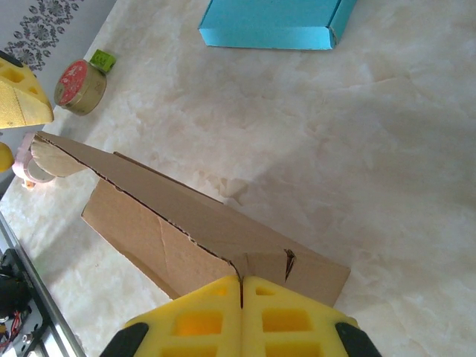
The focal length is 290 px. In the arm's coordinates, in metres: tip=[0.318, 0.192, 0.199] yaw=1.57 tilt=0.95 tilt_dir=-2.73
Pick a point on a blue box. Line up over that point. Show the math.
Blue box: pixel (276, 22)
Where the gripper would land: (349, 297)
Gap right in the image: about -0.030 m
Gap up in the image: about 0.296 m
Image right, in the arm's axes = (cos(yaw), sin(yaw)) = (cos(1.57), sin(1.57)) = (0.001, 1.000)
Image up, in the arm's axes = (-sin(yaw), cos(yaw)) = (-1.000, 0.001)
Move = gap right * image right + gap up * image up = -0.030 * (0.001, 1.000) + 0.296 * (-1.000, 0.001) = (-0.296, -0.030) m
Goal = tip + move = (0.318, 0.192) + (-0.296, -0.030) = (0.022, 0.162) m
Distance to move = sqrt((-0.296)^2 + (-0.030)^2) = 0.298 m
Lined up before the move (within 0.02 m)? 0.298 >= 0.02, so no
